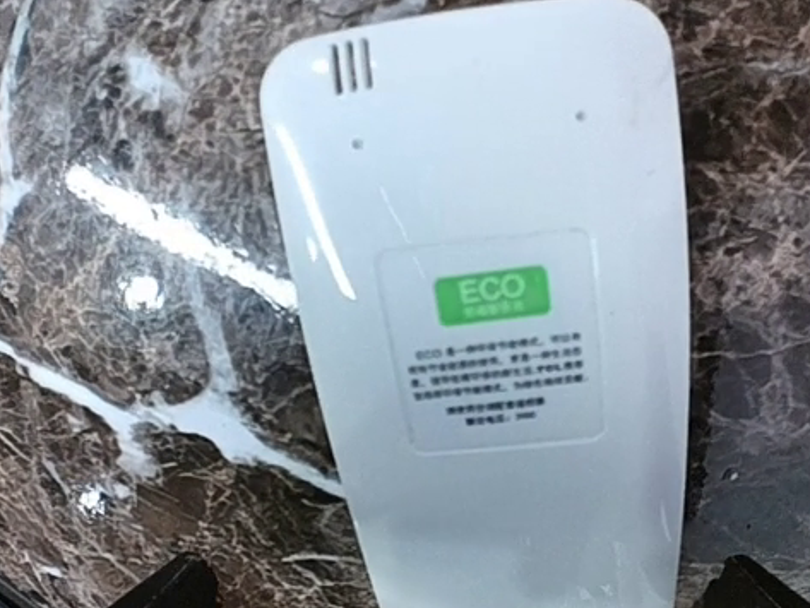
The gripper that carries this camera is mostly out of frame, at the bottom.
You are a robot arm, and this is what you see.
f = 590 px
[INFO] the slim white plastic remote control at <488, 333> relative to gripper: Right: 0.3 centimeters, then up: 5.0 centimeters, then forward: 0.6 centimeters
